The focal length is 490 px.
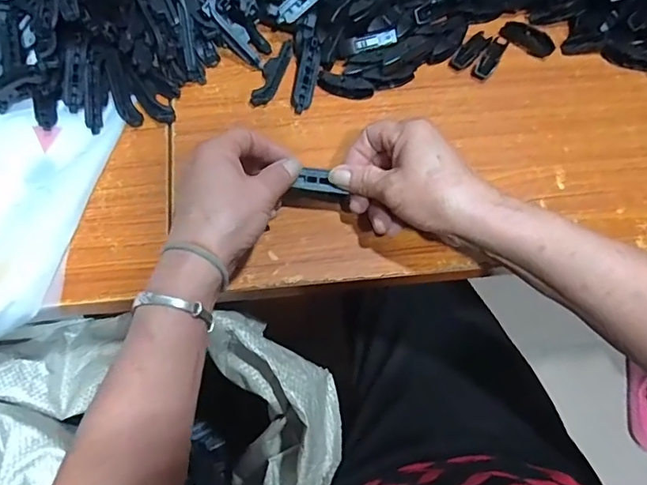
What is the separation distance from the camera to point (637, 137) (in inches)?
18.09

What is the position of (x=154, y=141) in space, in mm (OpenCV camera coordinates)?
(-154, -92, 437)

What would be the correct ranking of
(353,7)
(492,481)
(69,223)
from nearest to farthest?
(492,481) < (69,223) < (353,7)

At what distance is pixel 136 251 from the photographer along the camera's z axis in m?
0.400

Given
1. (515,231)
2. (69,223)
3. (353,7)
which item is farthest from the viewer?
(353,7)

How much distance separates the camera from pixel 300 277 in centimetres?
39.4

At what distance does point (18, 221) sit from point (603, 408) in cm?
99.1

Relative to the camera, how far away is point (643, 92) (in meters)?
0.480

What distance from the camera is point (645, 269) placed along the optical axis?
1.008ft

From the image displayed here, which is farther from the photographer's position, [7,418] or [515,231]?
[7,418]

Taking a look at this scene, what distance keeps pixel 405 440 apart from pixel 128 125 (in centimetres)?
38.4

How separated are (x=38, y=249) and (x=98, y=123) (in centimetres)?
12.3

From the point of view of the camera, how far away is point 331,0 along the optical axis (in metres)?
0.462

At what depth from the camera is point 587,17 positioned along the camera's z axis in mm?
486

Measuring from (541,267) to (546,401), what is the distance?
0.247m

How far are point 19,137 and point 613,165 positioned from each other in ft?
1.717

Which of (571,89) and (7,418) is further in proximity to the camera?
(571,89)

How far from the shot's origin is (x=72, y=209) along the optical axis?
40.7 centimetres

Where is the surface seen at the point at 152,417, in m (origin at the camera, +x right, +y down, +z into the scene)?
(-0.098, 0.099, 0.274)

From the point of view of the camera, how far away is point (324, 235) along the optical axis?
1.350 feet

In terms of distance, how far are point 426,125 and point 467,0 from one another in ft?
0.689

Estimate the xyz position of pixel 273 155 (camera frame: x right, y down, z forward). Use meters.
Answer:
(-0.040, -0.068, 0.381)

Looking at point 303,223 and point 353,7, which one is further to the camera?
point 353,7
